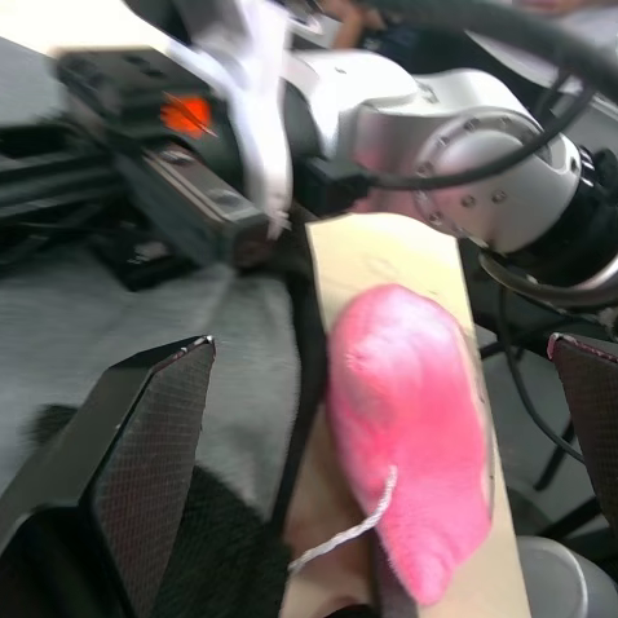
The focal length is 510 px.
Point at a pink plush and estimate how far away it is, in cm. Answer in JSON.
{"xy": [411, 423], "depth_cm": 19.4}
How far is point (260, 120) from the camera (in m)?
0.14
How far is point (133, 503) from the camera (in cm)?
6.7
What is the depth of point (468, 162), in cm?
19.0
